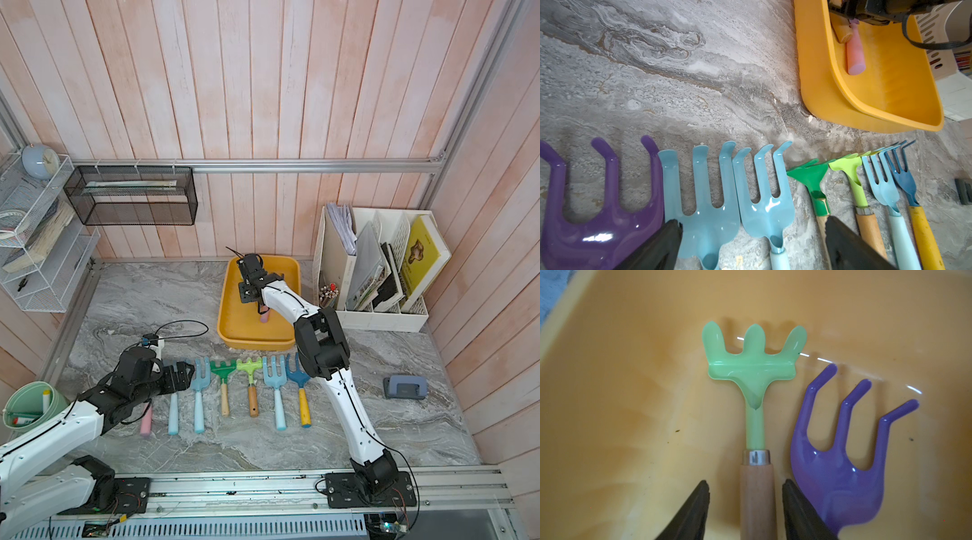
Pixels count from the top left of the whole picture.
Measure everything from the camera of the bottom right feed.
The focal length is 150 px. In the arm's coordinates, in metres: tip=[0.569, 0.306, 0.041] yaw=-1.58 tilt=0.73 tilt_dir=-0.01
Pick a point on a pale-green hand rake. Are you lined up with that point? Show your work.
Pale-green hand rake: pixel (751, 365)
Where the gripper would land if lowered vertically: (748, 489)
Error right in the picture ≈ 0.002 m
Error up in the picture ≈ 0.080 m
Picture right, in the arm's axes = (cos(yaw), sin(yaw)) = (cos(-1.58), sin(-1.58)) = (-0.009, -1.000)
Picture up, in the arm's axes = (-sin(yaw), cos(yaw)) = (1.000, -0.009)
Move = error right × picture right + error up × picture up = 0.002 × (-0.009, -1.000) + 0.080 × (1.000, -0.009) = (0.080, -0.003) m
Goal = tip + move = (0.569, 0.306) + (0.080, -0.003) = (0.649, 0.303) m
Distance to move = √(0.080² + (-0.003)²) = 0.080 m
Lined up (within 0.02 m)? 0.080 ≥ 0.02, so no
